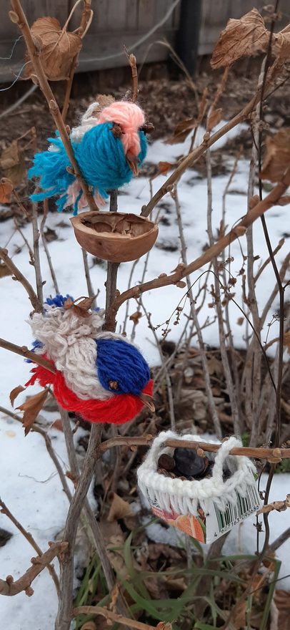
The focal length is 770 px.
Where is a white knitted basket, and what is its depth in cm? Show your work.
Pixel: (201, 490)
Edges: (138, 478), (258, 501)
Span in the image = sqrt((258 - 138)^2 + (501 - 478)^2) = 122 px
True span: about 5.7 cm
Depth = focal length * true span / span in the image = 770 * 5.7 / 122 = 36.0 cm
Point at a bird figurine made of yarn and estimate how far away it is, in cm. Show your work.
Pixel: (88, 364)
Edges: (40, 313), (137, 412)
Span in the image = sqrt((137 - 40)^2 + (412 - 313)^2) = 139 px
True span: about 6.4 cm
Depth = focal length * true span / span in the image = 770 * 6.4 / 139 = 35.5 cm
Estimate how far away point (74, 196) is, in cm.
39.0
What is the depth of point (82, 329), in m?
0.363
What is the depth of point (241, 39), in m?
0.380
